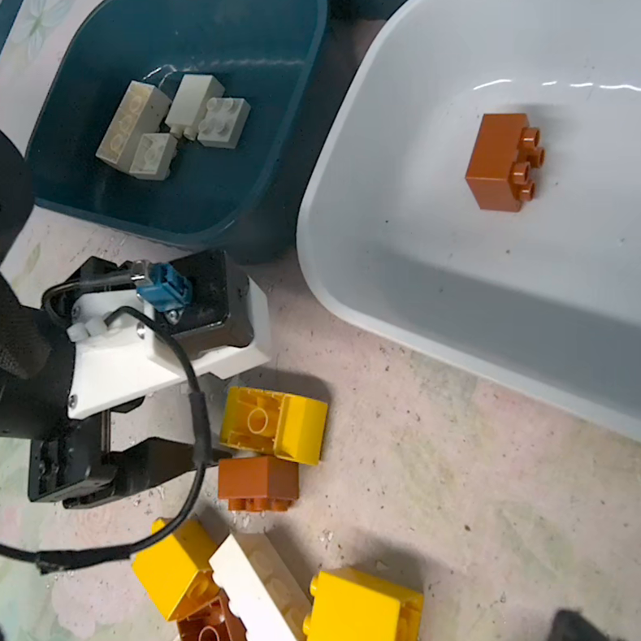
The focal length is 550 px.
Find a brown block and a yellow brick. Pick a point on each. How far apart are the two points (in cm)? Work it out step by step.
Brown block: at (261, 482), depth ≈ 27.6 cm
Yellow brick: at (363, 624), depth ≈ 22.9 cm
Offset across the image ≈ 6.1 cm
Depth offset = 27.6 - 22.9 = 4.7 cm
Distance = sqrt(offset across the image^2 + depth offset^2) = sqrt(6.1^2 + 4.7^2) = 7.7 cm
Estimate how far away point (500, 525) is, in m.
0.240
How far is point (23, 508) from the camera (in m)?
0.416
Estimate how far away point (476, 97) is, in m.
0.293
